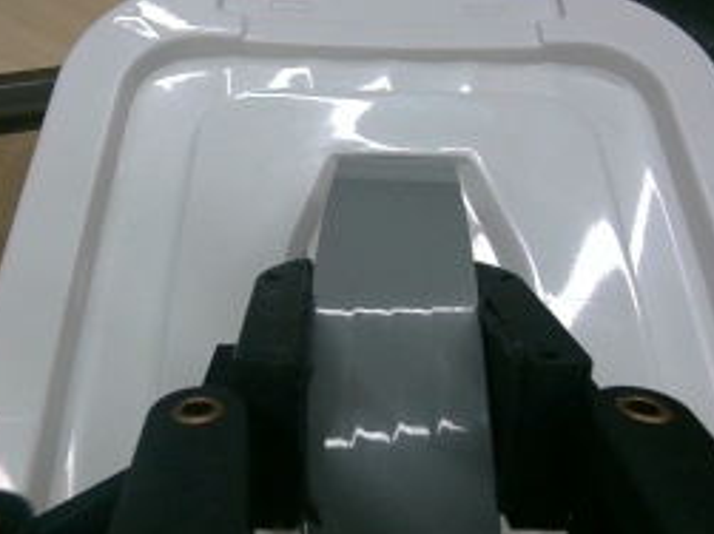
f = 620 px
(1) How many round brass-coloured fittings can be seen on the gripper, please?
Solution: Two
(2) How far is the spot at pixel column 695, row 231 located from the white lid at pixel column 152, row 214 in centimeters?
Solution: Approx. 12.8 cm.
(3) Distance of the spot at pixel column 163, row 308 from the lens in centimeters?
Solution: Approx. 13.0 cm.
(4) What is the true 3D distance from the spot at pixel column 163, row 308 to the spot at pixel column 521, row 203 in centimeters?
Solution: Approx. 8.9 cm.
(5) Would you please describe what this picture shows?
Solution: A gripper's two jaws are positioned on either side of a smooth grey strip, above a shiny white plastic surface with rounded corners that looks like a lid.
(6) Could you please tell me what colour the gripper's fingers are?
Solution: Black
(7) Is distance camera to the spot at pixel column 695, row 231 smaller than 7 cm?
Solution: No.
